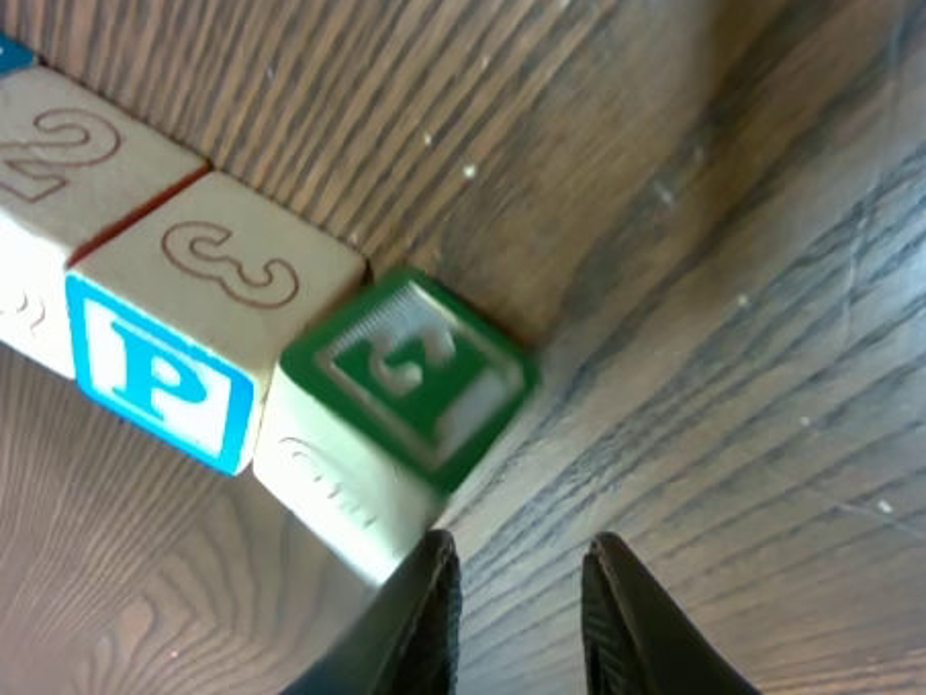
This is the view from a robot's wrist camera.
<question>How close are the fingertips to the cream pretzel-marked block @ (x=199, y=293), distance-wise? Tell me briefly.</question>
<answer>6.0cm in a straight line.</answer>
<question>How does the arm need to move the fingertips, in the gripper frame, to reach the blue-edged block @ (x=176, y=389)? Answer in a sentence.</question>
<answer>Move 5.1cm to the left, 2.1cm up and 1.4cm forward.</answer>
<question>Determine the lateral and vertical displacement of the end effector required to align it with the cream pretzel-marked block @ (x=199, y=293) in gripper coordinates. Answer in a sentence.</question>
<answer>The sideways and vertical offset from the gripper's axis to the cream pretzel-marked block @ (x=199, y=293) is 4.6cm to the left and 3.6cm up.</answer>
